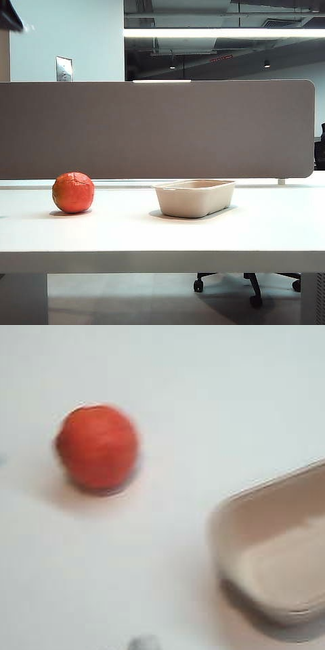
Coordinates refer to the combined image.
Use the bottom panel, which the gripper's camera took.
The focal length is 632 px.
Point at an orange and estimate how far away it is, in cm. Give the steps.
Location: (98, 445)
Opposite edges: (56, 450), (139, 450)
Apparent size = 139 - 56 = 83 px
Real size ≈ 7.4 cm
Distance from the camera = focal length * real size / apparent size = 632 * 7.4 / 83 = 56.3 cm
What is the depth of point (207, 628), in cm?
46.5
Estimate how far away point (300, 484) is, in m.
0.507
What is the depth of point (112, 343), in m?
0.766
